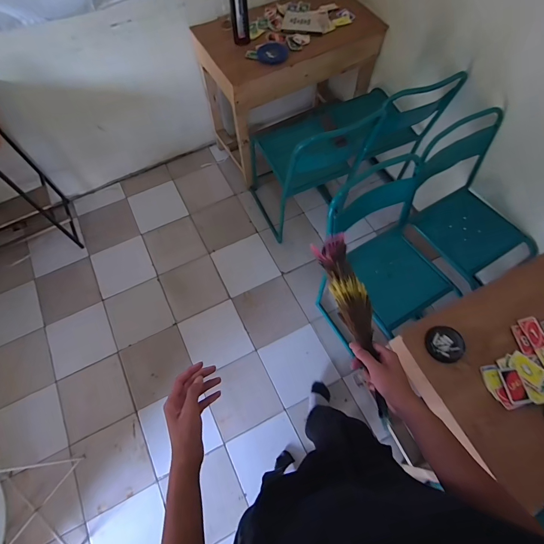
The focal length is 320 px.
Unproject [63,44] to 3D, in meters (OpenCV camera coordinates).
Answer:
(-0.844, -0.918, 1.313)

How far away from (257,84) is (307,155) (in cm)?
36.1

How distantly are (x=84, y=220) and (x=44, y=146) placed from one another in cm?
40.6

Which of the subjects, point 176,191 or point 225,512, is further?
point 176,191

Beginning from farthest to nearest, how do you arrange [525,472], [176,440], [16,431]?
1. [16,431]
2. [525,472]
3. [176,440]

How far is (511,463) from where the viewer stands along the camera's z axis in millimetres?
755

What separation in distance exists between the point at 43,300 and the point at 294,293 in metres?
1.274

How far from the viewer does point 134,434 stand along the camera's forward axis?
4.576ft

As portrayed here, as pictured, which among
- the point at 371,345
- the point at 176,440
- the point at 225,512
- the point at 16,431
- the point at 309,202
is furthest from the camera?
the point at 309,202

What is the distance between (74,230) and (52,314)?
0.466m

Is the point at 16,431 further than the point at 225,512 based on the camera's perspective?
Yes

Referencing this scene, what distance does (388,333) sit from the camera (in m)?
1.129

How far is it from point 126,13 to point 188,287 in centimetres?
120.6

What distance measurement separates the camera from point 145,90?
162.1cm

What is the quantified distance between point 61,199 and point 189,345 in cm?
114.3

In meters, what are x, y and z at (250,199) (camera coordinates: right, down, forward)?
(-0.121, -0.412, 1.852)

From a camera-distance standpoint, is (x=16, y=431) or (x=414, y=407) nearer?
(x=414, y=407)

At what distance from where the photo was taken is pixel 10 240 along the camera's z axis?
1.745 metres

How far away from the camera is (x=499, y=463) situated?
756 millimetres

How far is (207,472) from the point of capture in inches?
51.00

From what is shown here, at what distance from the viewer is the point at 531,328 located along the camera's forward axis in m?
0.885

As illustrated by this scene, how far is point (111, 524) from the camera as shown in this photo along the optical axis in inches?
49.12

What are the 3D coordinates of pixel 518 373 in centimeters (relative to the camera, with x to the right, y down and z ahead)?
(63.1, 26.0, 83.2)
